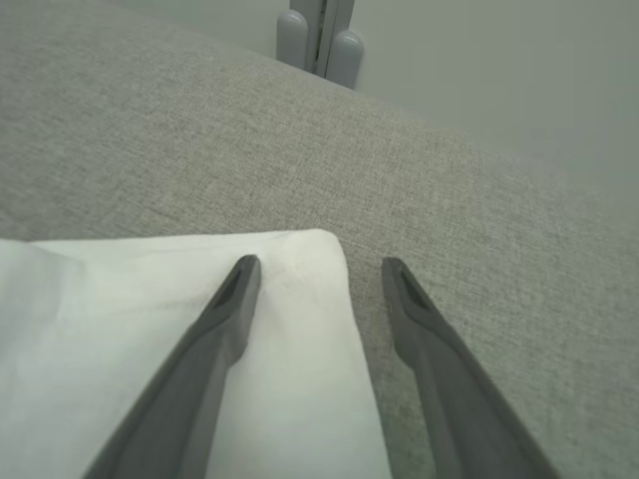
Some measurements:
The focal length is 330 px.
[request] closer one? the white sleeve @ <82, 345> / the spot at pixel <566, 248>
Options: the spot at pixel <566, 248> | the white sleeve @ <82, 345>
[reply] the white sleeve @ <82, 345>
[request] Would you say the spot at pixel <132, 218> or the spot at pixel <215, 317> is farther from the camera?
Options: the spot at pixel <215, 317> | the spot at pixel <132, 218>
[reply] the spot at pixel <132, 218>
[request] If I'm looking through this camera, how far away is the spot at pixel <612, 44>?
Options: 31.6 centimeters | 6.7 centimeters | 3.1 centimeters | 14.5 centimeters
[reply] 31.6 centimeters
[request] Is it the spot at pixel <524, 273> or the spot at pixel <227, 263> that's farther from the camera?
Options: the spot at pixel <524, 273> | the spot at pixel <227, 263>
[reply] the spot at pixel <524, 273>
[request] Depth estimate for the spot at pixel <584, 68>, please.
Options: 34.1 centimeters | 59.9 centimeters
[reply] 34.1 centimeters
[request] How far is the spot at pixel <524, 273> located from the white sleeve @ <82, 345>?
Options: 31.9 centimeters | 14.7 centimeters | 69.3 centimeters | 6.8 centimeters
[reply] 14.7 centimeters
